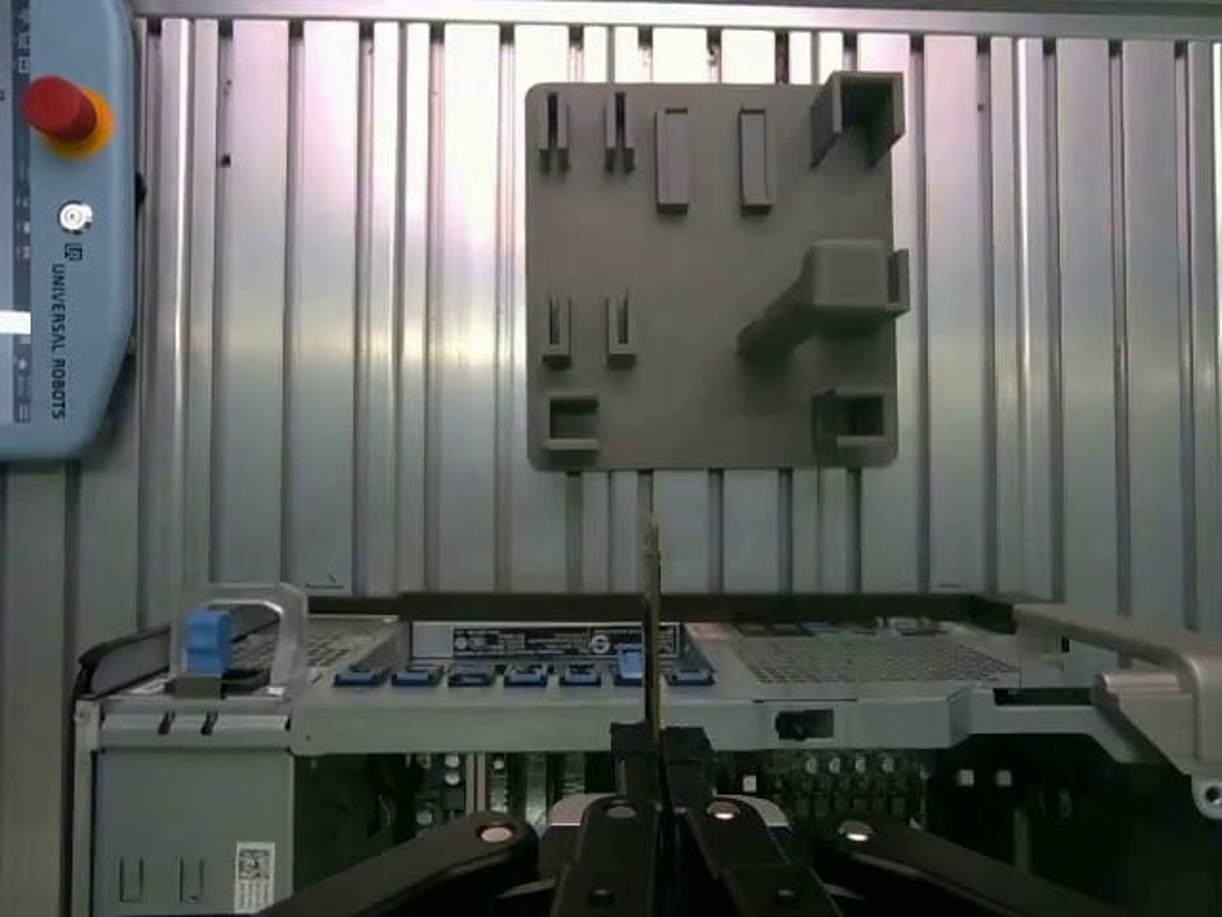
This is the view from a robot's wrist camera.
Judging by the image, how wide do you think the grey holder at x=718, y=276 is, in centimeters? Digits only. 20.1
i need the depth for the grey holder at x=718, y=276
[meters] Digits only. 0.422
